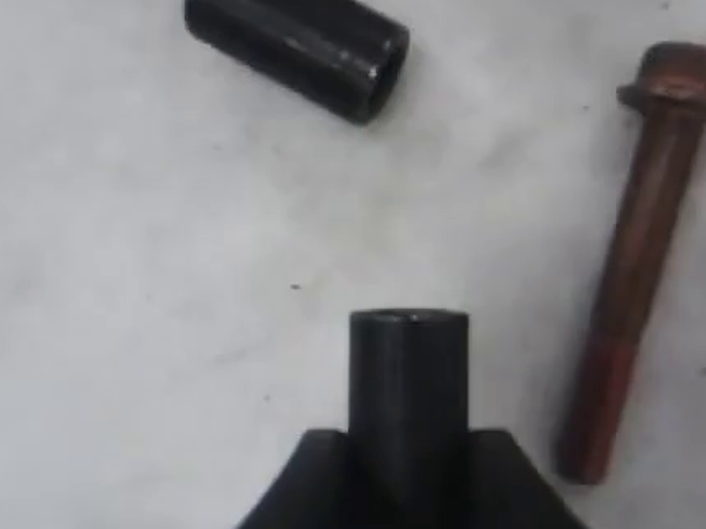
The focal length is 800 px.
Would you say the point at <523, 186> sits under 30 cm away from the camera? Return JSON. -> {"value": true}
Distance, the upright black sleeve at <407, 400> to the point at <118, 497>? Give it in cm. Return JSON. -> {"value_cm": 7.3}
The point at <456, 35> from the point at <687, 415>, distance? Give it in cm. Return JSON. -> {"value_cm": 7.8}
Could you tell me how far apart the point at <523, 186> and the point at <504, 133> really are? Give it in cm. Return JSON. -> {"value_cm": 1.0}
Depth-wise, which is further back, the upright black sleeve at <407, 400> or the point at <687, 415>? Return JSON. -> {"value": "point at <687, 415>"}
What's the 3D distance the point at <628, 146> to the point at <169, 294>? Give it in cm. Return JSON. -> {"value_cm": 8.7}
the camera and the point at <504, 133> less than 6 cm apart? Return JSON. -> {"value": false}
